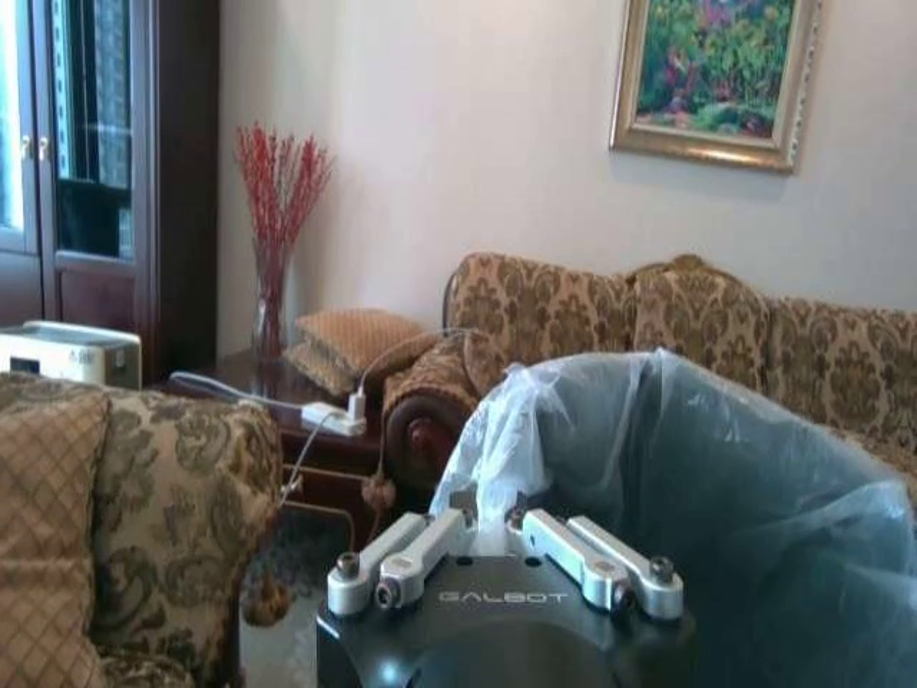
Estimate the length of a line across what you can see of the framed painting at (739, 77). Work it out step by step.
Physical size ≈ 77.3 cm
Edges: (620, 60), (806, 87)
Size in pixels = √((806 - 620)² + (87 - 60)²) = 188 px
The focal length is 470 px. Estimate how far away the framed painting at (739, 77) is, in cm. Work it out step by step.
Distance = focal length · physical size / size in pixels = 470 · 77.3 / 188 = 193.2 cm
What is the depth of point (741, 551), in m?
0.253
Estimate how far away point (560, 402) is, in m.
0.236
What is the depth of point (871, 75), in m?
1.929
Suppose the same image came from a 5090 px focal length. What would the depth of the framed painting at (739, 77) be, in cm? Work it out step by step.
Distance = focal length · physical size / size in pixels = 5090 · 77.3 / 188 = 2092.9 cm
